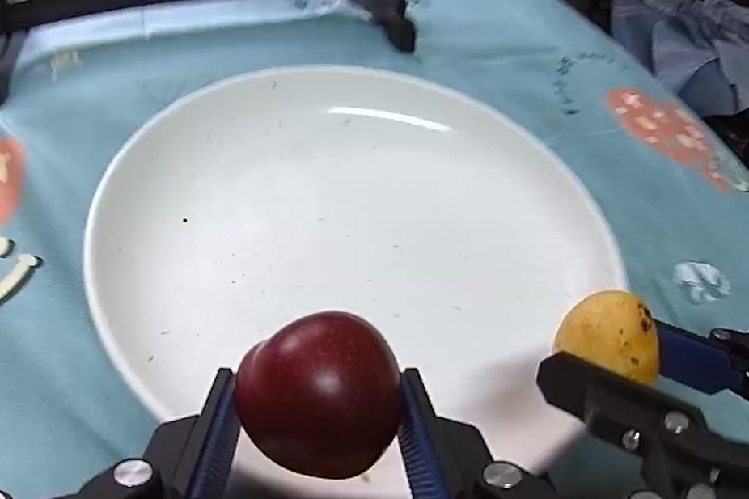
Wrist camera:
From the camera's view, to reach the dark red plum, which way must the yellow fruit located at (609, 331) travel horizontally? Left
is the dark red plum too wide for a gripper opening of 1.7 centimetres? Yes
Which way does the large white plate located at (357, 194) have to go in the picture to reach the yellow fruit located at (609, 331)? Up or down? Down
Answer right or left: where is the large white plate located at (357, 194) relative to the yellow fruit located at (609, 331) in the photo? Left
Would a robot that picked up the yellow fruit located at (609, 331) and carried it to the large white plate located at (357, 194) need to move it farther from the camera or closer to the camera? Farther
